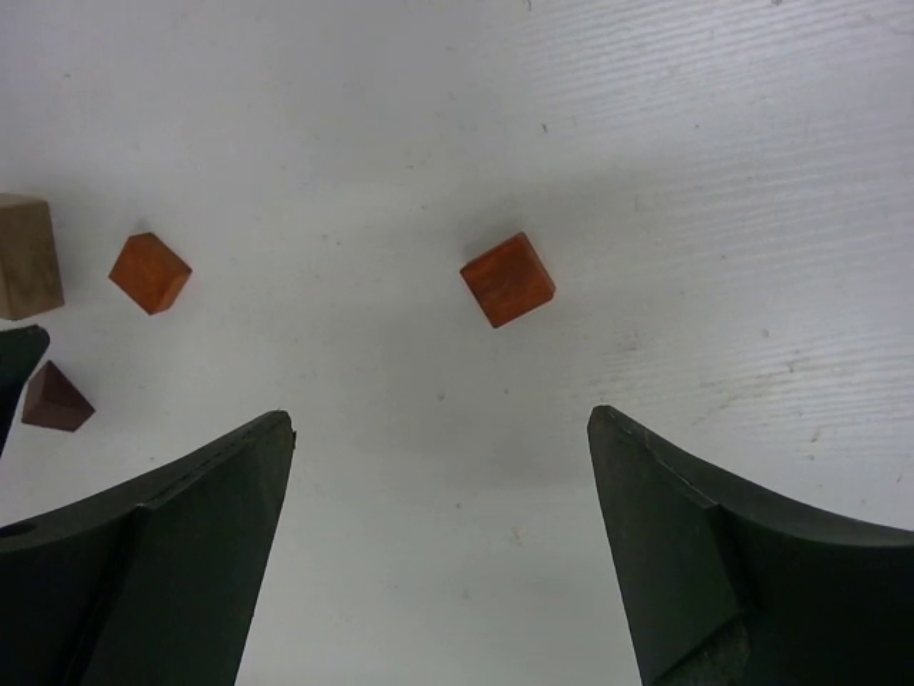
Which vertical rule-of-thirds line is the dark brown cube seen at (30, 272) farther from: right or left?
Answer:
right
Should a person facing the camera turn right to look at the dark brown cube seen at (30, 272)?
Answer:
yes
